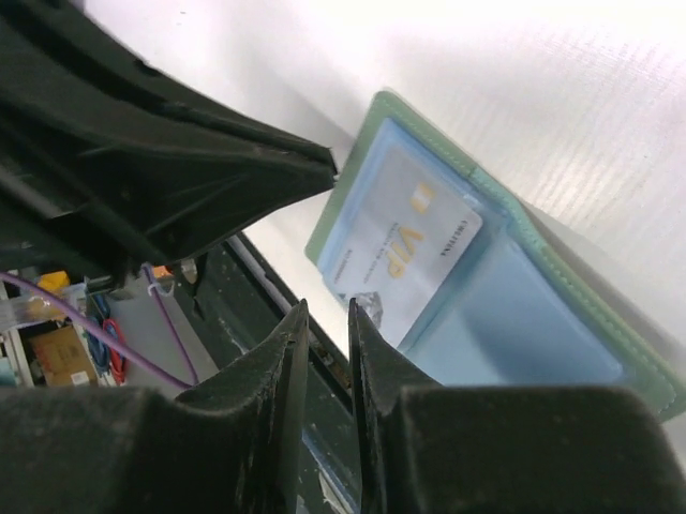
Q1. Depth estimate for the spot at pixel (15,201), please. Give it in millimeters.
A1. 129 mm

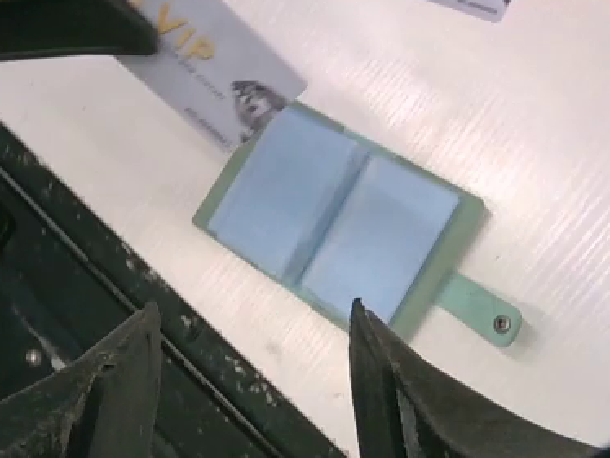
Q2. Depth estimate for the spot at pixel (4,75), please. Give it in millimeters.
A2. 515 mm

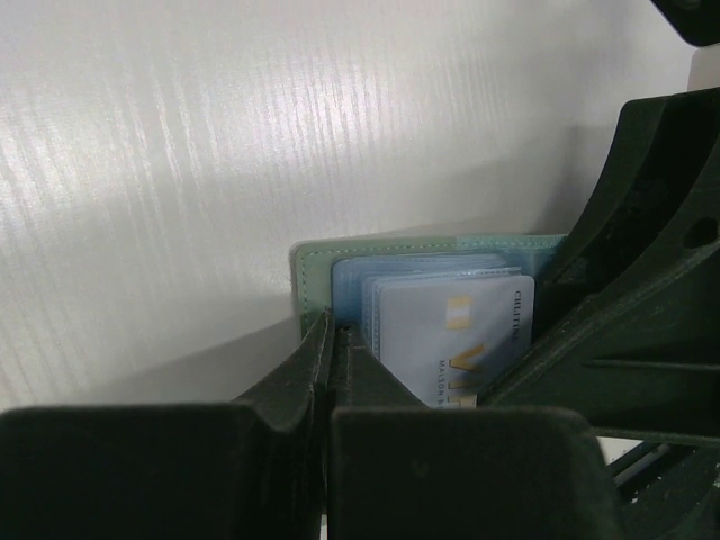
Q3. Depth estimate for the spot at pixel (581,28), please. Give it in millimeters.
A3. 189 mm

